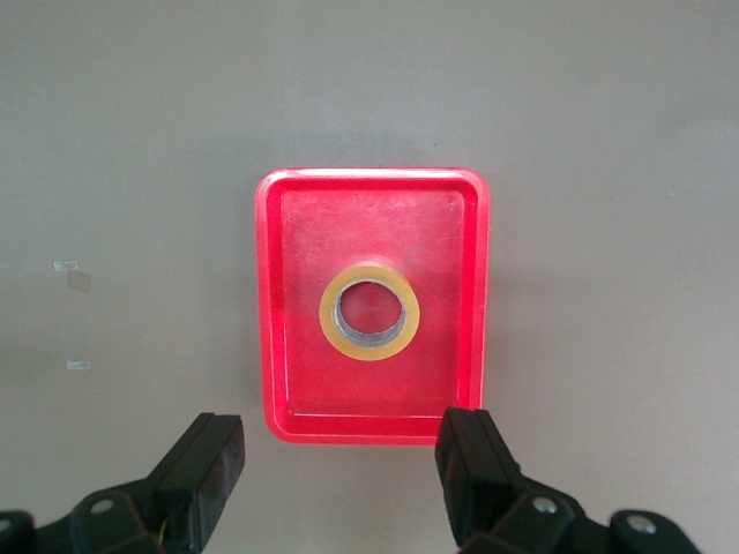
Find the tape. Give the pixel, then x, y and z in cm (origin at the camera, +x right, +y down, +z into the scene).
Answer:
(370, 312), at (-0.3, 4.1, 55.2)

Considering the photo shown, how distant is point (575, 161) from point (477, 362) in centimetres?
26.2

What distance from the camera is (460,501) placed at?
14.7 centimetres

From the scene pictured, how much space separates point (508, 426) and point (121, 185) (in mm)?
568

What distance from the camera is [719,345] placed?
1.781 ft

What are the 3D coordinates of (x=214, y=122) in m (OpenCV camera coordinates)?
(-0.186, -0.184, 0.523)

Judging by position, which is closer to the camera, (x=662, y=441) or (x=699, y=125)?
(x=699, y=125)

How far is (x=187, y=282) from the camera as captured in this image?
0.56 metres

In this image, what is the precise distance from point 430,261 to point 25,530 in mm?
468

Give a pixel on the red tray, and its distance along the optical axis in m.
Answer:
(268, 312), 0.529 m

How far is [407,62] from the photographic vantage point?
0.51m

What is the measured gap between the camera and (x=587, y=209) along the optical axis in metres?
0.52

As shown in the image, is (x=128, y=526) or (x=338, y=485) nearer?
(x=128, y=526)

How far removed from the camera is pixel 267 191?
1.653 feet

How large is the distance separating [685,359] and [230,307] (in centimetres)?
56.9

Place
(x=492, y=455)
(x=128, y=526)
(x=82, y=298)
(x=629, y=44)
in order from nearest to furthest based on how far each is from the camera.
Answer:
(x=128, y=526), (x=492, y=455), (x=629, y=44), (x=82, y=298)

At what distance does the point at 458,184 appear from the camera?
50.8cm

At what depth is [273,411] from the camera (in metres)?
0.55

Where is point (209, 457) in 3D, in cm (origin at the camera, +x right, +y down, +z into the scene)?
(-5.3, 5.8, 14.5)
